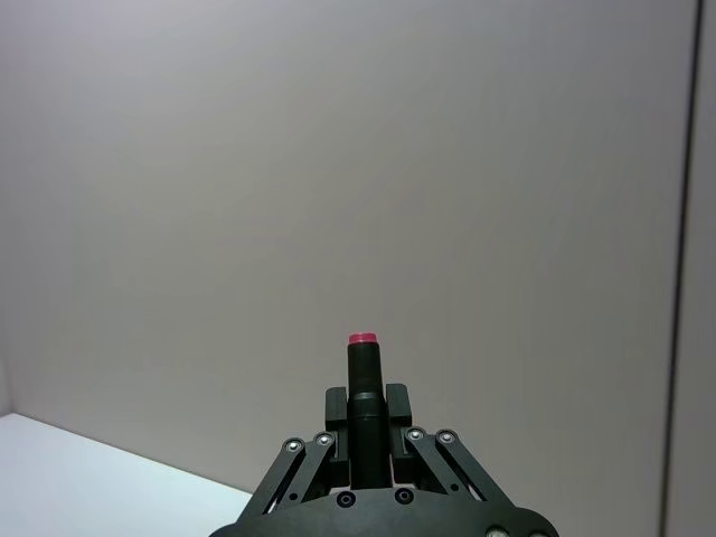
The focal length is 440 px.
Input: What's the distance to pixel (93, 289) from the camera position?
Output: 0.600 m, roughly.
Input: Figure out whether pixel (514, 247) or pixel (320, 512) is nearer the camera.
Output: Pretty sure it's pixel (320, 512).
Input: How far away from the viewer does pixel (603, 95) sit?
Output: Approximately 0.313 m.
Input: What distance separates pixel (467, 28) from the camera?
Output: Looks like 0.348 m.
